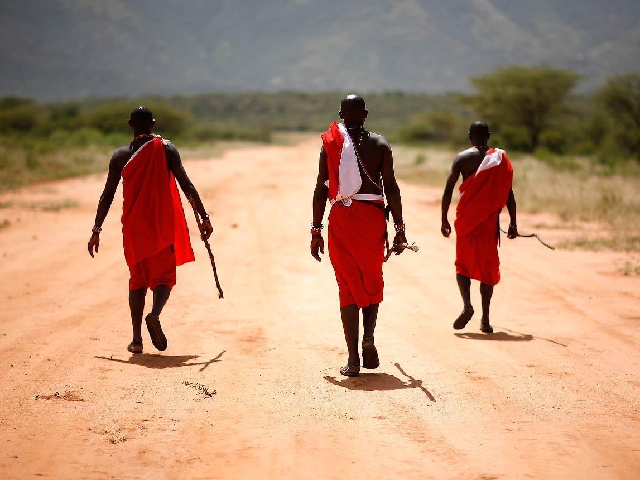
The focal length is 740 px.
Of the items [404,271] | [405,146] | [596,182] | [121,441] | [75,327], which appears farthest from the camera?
[405,146]

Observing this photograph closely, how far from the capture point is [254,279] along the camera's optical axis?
8971mm

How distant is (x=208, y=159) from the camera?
3098cm

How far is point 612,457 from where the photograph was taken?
12.3 feet

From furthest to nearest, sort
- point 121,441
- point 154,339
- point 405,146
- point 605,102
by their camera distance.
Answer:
point 405,146
point 605,102
point 154,339
point 121,441

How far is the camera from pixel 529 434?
13.4ft

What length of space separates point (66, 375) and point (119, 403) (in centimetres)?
78

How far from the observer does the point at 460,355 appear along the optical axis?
5.83 meters

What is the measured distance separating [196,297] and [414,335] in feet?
8.61

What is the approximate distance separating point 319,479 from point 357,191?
6.99ft

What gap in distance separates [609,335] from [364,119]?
310cm

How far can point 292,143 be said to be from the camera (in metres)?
55.2

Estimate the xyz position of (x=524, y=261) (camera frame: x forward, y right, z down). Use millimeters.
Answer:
(10266, 2857, 301)

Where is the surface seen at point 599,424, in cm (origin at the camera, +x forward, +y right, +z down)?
(423, 162, 107)

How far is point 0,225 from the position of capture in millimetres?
12044

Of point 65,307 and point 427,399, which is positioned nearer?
point 427,399

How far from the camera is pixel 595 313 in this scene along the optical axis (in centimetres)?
726

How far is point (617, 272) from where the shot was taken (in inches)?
369

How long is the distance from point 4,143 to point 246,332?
25.8 m

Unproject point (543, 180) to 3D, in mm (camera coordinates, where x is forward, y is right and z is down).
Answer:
(19771, 6020, -1618)

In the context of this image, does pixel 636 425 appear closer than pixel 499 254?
Yes

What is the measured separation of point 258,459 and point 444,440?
1.02 metres

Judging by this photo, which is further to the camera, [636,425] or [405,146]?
[405,146]
